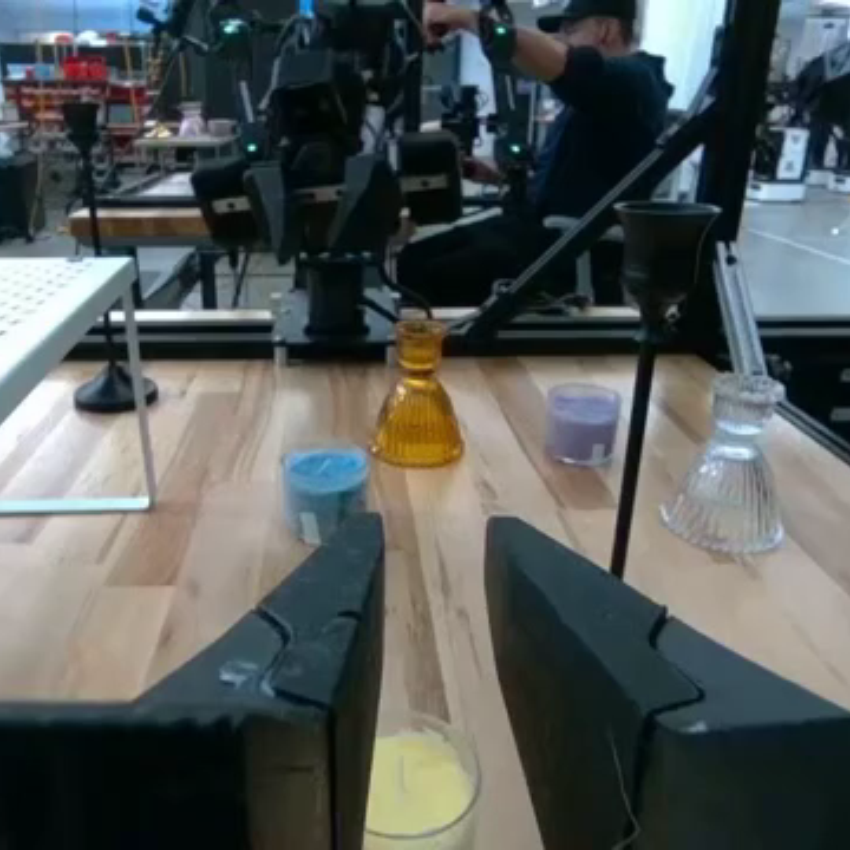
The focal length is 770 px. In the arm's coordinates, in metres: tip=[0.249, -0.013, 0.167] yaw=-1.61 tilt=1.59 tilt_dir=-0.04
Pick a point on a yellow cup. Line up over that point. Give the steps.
Yellow cup: pixel (414, 787)
Where the gripper would land: below the image
Gap right in the image ≈ 0.003 m
Gap up in the image ≈ 0.093 m
Image right, in the arm's axes = (cos(yaw), sin(yaw)) = (cos(-1.61), sin(-1.61)) = (-0.039, -0.999)
Image up, in the arm's axes = (-sin(yaw), cos(yaw)) = (0.999, -0.039)
Move = gap right × image right + gap up × image up = 0.003 × (-0.039, -0.999) + 0.093 × (0.999, -0.039) = (0.093, -0.007) m
Goal = tip + move = (0.249, -0.013) + (0.093, -0.007) = (0.342, -0.020) m
Distance to move = √(0.093² + (-0.007)²) = 0.093 m
Lined up before moving (within 0.02 m)? 0.093 ≥ 0.02, so no
